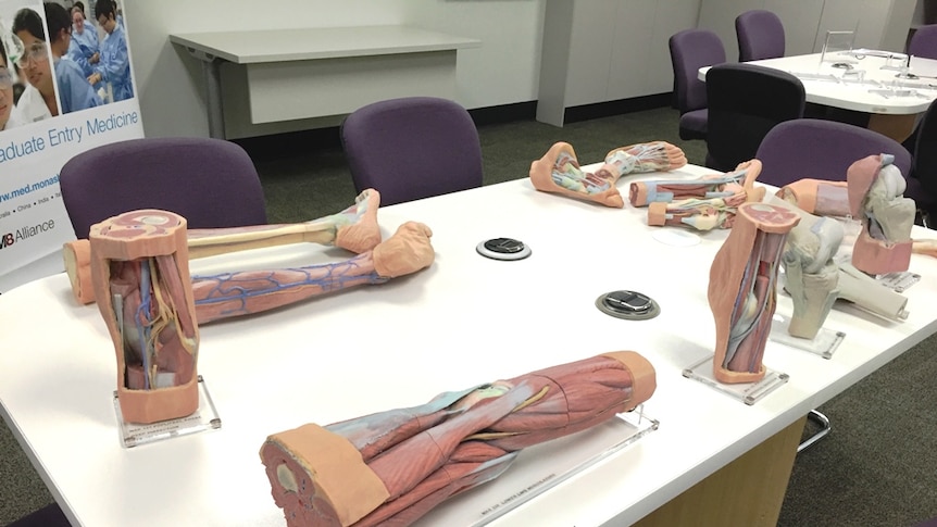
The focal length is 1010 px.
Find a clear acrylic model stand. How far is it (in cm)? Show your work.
Position in the image: (170, 425)
Edges: (121, 434), (216, 412)
Size in the image = sqrt((216 - 121)**2 + (434 - 412)**2) = 98 px
Real size ~ 12.6 cm
Distance from the camera = focal length * real size / size in the image = 1010 * 12.6 / 98 = 129.9 cm
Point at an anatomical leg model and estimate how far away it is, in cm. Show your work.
Position in the image: (253, 237)
Edges: (66, 270), (375, 220)
Size in the image = sqrt((375 - 66)**2 + (270 - 220)**2) = 313 px
Real size ~ 52.0 cm
Distance from the camera = focal length * real size / size in the image = 1010 * 52.0 / 313 = 167.8 cm
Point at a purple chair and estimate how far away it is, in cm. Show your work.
Position in the image: (163, 183)
Edges: (59, 180), (261, 187)
Size in the image = sqrt((261 - 59)**2 + (187 - 180)**2) = 202 px
Real size ~ 37.6 cm
Distance from the camera = focal length * real size / size in the image = 1010 * 37.6 / 202 = 188.0 cm
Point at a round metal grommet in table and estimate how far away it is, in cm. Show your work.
Position in the image: (628, 305)
Edges: (596, 301), (660, 310)
Size in the image = sqrt((660 - 596)**2 + (310 - 301)**2) = 65 px
Real size ~ 10.3 cm
Distance from the camera = focal length * real size / size in the image = 1010 * 10.3 / 65 = 160.0 cm
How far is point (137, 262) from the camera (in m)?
1.23
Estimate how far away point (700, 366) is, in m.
1.47
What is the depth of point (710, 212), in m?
1.91
